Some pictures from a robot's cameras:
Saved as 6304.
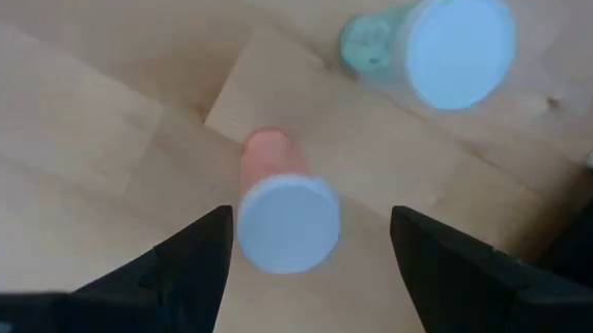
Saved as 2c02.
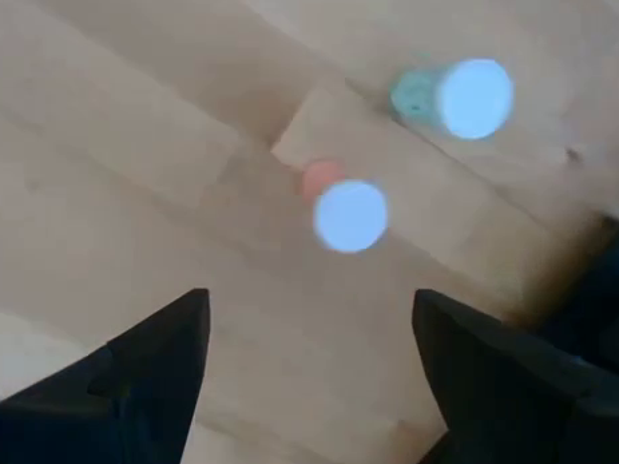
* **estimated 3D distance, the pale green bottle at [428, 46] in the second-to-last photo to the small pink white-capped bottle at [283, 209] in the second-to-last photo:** 1.9in
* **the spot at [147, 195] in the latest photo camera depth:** 8.0in
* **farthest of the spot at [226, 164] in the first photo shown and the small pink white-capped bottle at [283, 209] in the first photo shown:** the spot at [226, 164] in the first photo shown
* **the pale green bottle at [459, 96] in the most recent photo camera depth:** 5.5in
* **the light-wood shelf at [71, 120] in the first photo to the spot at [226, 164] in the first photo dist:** 2.4in
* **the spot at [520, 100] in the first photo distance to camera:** 5.8in
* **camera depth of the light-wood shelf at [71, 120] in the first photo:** 4.9in
